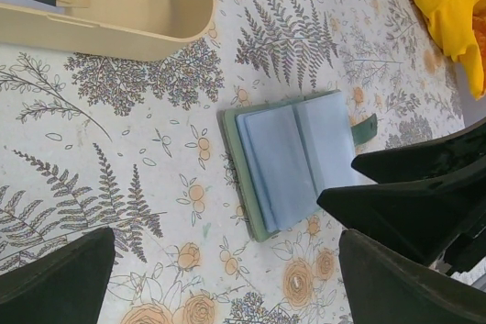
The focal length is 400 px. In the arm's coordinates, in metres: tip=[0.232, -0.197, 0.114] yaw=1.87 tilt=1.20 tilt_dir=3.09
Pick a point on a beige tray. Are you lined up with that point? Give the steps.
Beige tray: pixel (149, 15)
Going straight down, the gripper lands at: (107, 246)
Gap right in the image ≈ 0.014 m
Gap up in the image ≈ 0.152 m
Image right, in the arm's axes = (cos(yaw), sin(yaw)) = (cos(1.87), sin(1.87)) = (-0.295, 0.956)
Image up, in the arm's axes = (-sin(yaw), cos(yaw)) = (-0.956, -0.295)
Move = gap right * image right + gap up * image up = 0.014 * (-0.295, 0.956) + 0.152 * (-0.956, -0.295) = (-0.149, -0.031) m
Goal = tip + move = (0.232, -0.197) + (-0.149, -0.031) = (0.083, -0.228) m
Length of the move = sqrt((-0.149)^2 + (-0.031)^2) = 0.152 m
Lined up (within 0.02 m)? 0.152 >= 0.02, so no
